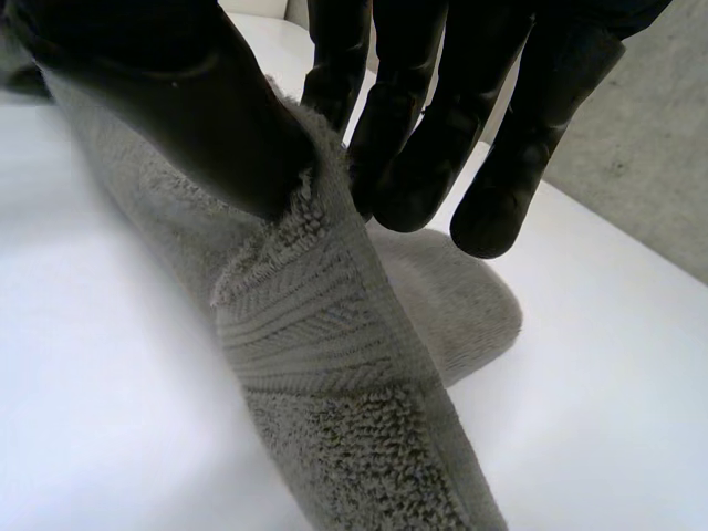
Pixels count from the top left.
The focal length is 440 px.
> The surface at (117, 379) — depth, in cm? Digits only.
23.2
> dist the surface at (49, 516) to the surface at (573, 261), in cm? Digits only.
54.1
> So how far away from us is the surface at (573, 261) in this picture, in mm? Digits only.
531
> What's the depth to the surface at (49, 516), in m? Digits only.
0.183
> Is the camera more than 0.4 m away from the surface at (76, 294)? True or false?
False.
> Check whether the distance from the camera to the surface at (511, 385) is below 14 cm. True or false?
False.
